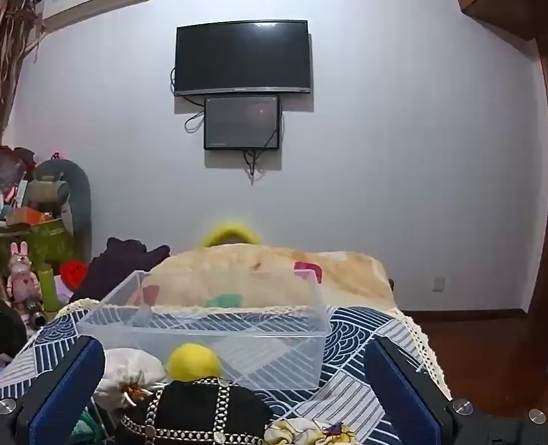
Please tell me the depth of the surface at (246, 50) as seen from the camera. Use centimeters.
148.2 cm
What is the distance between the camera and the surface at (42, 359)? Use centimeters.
29.7 cm
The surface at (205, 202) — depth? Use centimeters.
169.7 cm
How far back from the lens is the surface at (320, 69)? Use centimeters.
155.1 cm
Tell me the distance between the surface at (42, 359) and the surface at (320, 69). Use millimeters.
1714 mm
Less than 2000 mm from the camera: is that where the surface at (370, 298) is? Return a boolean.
true
